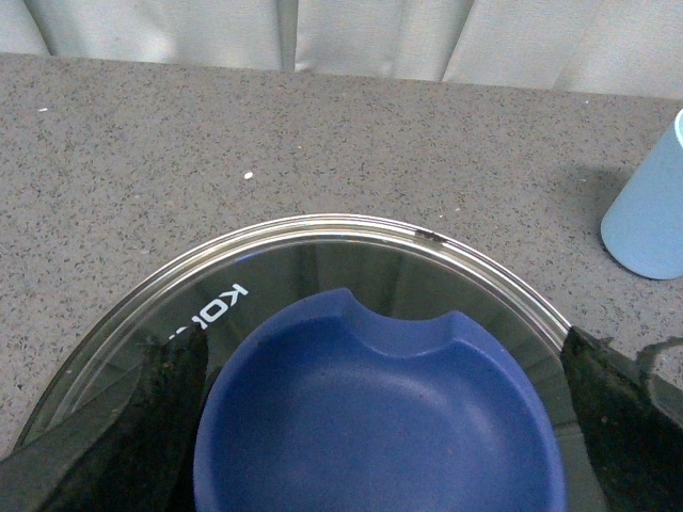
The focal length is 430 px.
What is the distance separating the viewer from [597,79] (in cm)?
36.1

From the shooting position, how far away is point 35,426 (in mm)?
110

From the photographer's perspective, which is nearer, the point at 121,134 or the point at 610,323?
the point at 610,323

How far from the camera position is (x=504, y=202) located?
0.941 ft

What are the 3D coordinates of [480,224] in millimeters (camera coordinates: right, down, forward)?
(90, -25, 274)

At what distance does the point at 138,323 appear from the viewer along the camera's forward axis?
0.134m

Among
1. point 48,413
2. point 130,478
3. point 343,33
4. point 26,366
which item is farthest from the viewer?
point 343,33

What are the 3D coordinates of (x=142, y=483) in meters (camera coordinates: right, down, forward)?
(-0.036, 0.040, 0.076)

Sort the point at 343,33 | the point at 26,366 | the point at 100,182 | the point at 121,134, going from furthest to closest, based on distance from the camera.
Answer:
1. the point at 343,33
2. the point at 121,134
3. the point at 100,182
4. the point at 26,366

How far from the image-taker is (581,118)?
344 mm

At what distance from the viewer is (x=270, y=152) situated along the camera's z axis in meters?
0.295

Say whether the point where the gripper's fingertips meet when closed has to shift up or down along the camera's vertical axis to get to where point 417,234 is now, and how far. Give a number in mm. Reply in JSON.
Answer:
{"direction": "up", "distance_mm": 29}

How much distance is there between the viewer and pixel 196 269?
14.2 cm

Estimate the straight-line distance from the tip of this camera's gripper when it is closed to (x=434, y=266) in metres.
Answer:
0.057

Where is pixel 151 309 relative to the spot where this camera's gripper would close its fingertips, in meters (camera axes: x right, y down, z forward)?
(-0.071, -0.003, 0.034)

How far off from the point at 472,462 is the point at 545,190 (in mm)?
263

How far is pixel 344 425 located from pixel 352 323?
20mm

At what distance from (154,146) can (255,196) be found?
0.274 ft

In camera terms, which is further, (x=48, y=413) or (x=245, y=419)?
(x=48, y=413)

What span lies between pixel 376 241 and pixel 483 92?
265mm

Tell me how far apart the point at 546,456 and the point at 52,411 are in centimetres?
12.3

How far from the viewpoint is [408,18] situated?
320 millimetres

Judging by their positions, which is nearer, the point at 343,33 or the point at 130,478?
the point at 130,478

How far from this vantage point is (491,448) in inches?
3.07

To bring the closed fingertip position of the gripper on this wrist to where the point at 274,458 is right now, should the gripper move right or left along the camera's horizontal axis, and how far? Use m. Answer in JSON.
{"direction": "left", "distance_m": 0.022}

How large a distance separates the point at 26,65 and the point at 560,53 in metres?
0.417

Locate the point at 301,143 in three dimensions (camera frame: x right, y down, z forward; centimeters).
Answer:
(-2.8, -8.4, 30.1)
